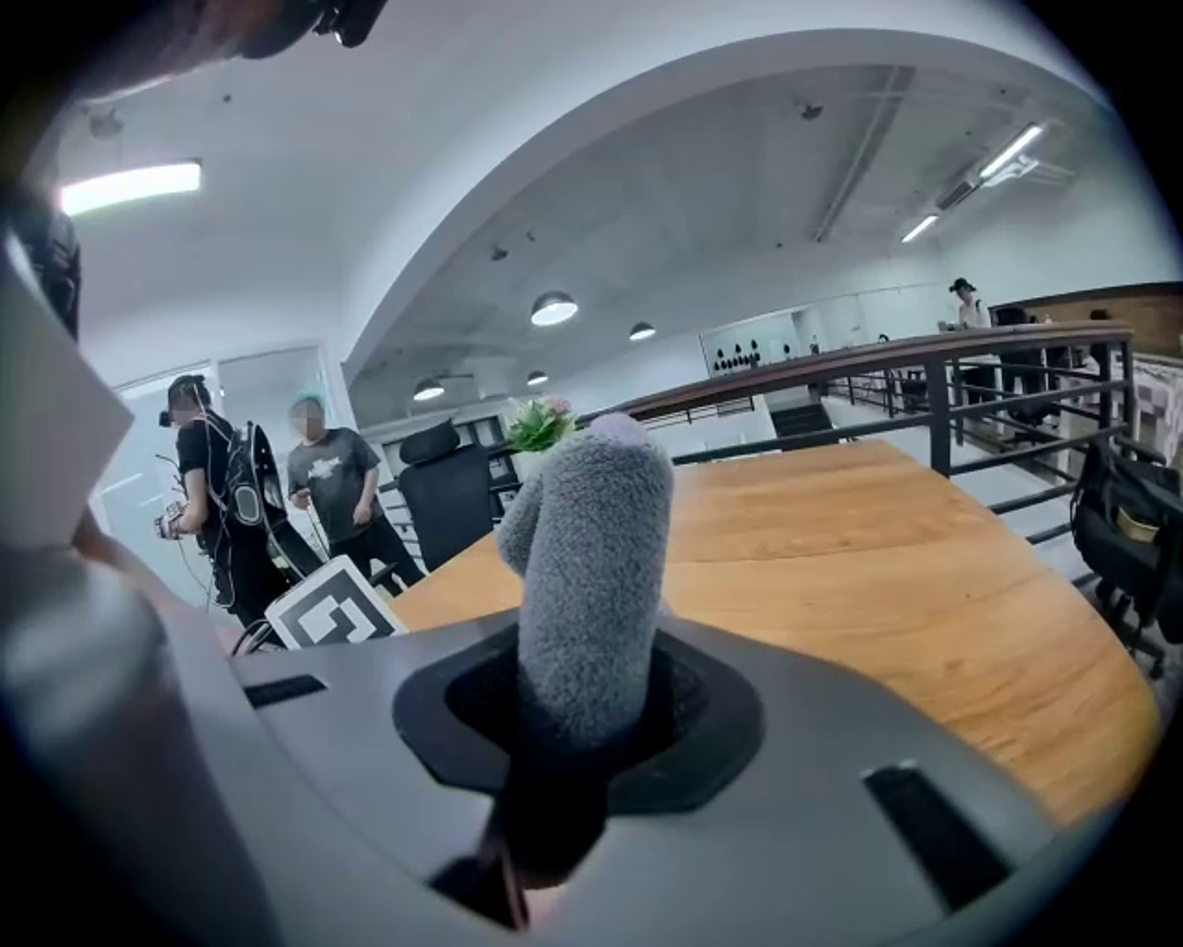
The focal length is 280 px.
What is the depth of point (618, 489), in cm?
7.0
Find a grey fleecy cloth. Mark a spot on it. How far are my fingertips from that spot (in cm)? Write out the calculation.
Where the fingertips would meet: pixel (573, 601), depth ≈ 10.7 cm
Grey fleecy cloth: pixel (585, 531), depth ≈ 6.8 cm
Forward = object depth - fingertip depth = 6.8 - 10.7 = -3.9 cm
Right of the fingertips ≈ 0.6 cm
Down from the fingertips ≈ -3.8 cm
Total distance = √(forward² + right² + down²) = √((-3.9)² + 0.6² + (-3.8)²) = 5.5 cm
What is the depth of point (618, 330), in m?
5.196
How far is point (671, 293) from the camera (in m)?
4.275
